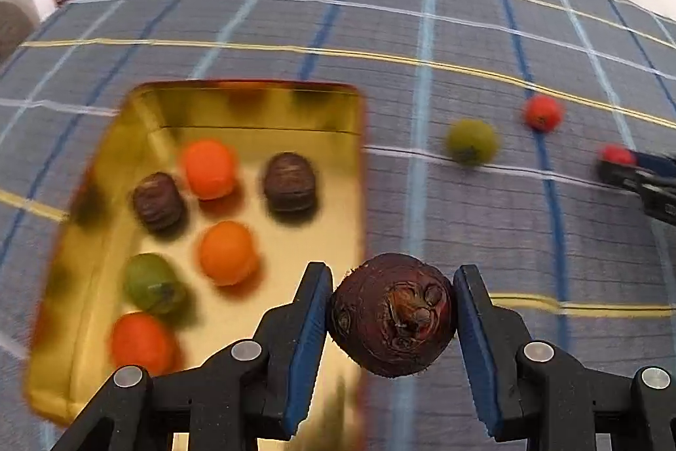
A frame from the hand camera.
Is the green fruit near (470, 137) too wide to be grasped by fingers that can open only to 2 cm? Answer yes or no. Yes.
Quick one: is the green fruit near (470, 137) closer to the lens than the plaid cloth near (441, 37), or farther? Closer.
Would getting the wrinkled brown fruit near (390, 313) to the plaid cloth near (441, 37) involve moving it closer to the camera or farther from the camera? Farther.
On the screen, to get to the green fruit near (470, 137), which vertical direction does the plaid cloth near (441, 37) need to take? Down.
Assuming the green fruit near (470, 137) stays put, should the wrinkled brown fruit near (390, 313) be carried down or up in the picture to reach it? Up.
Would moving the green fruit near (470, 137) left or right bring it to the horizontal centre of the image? Left.
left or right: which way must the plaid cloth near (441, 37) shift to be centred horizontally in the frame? Left.
